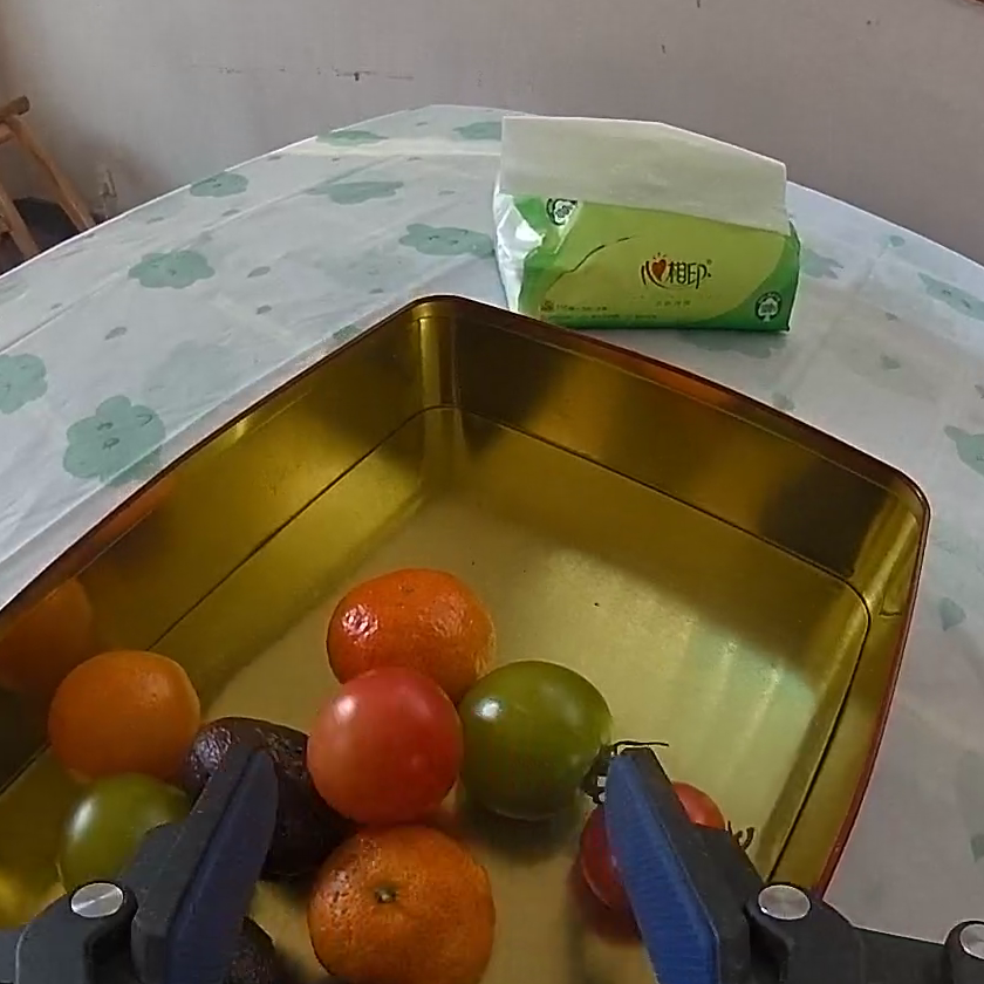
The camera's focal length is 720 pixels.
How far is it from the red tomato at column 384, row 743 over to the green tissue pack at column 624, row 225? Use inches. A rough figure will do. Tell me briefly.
Approximately 9 inches.

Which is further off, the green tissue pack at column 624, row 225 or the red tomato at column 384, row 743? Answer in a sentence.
The green tissue pack is further.

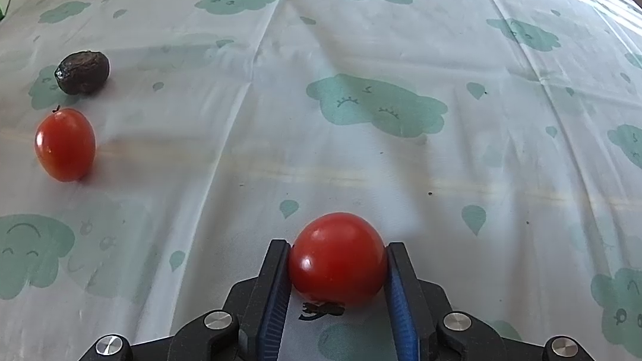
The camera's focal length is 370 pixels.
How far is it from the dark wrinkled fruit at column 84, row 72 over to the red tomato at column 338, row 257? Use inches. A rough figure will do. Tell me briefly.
Approximately 7 inches.

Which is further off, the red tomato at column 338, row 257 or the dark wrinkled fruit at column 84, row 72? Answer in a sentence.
The dark wrinkled fruit is further.

